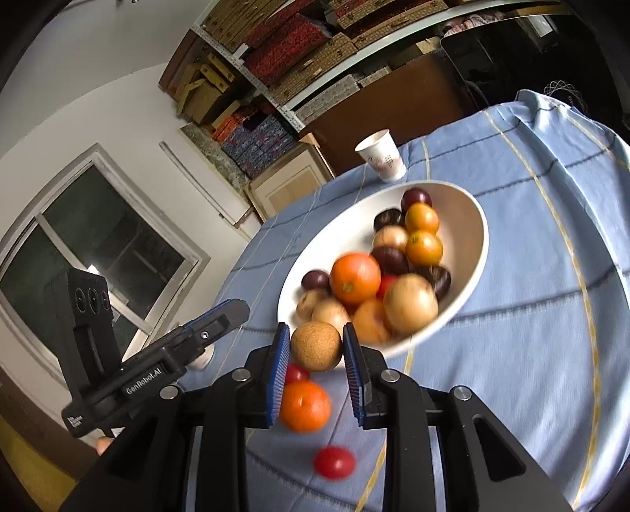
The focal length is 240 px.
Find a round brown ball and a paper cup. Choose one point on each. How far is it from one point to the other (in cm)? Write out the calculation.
Round brown ball: pixel (315, 342), depth ≈ 11.6 cm
Paper cup: pixel (379, 150), depth ≈ 37.6 cm
Gap in the image plane ≈ 26.5 cm
Depth gap = 37.6 - 11.6 = 26.0 cm
Straight-line distance = sqrt(gap in the image plane^2 + depth gap^2) = sqrt(26.5^2 + 26.0^2) = 37.1 cm
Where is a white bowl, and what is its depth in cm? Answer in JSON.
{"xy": [462, 232], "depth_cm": 21.2}
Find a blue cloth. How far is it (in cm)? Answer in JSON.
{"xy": [512, 324], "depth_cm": 13.6}
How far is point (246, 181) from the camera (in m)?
1.715
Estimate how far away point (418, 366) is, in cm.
17.3
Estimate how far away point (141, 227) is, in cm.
121.5
